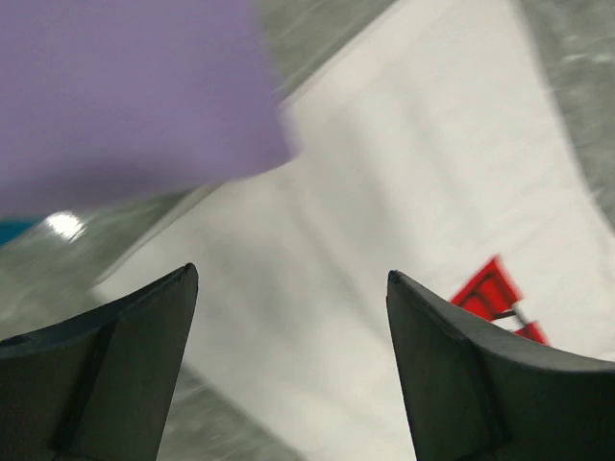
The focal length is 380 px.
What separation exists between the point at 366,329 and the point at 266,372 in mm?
86

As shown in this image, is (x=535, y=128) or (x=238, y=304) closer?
(x=238, y=304)

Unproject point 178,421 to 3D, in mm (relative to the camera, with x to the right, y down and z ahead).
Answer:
(-89, 131, 259)

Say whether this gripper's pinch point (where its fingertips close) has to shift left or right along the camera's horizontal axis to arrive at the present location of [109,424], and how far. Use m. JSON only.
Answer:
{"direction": "left", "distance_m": 0.039}

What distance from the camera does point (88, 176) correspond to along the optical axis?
0.130 metres

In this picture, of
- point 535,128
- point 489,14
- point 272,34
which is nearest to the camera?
point 272,34

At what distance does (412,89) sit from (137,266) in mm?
224

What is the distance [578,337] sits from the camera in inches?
16.47

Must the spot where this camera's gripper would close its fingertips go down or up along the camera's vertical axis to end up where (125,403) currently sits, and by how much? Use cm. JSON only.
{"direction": "down", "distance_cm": 2.5}

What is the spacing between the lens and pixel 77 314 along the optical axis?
22.1 centimetres

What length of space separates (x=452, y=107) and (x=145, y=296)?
0.267 m

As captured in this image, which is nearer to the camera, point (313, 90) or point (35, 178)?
point (35, 178)

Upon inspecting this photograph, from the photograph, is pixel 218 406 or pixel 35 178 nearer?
pixel 35 178

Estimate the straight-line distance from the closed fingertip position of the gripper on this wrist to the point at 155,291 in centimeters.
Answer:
5.4

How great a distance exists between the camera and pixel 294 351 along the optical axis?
0.282m

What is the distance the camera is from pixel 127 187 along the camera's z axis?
0.141m

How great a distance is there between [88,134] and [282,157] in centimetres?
7.8

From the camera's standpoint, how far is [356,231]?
28.0 centimetres

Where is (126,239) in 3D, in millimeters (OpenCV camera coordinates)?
(-107, 4, 222)

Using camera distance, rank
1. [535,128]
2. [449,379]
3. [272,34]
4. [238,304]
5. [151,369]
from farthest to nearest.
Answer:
[535,128]
[238,304]
[272,34]
[151,369]
[449,379]

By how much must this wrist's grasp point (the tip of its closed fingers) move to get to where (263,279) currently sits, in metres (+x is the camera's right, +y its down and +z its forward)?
(-0.023, 0.014, 0.111)

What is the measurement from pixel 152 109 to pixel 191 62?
2.5cm

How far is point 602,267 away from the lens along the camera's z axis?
407 millimetres

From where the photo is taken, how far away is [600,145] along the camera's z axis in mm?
363

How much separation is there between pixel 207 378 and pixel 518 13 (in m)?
0.365

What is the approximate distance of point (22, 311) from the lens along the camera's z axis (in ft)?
0.688

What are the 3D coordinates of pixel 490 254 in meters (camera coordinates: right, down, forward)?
(0.167, 0.020, 0.338)
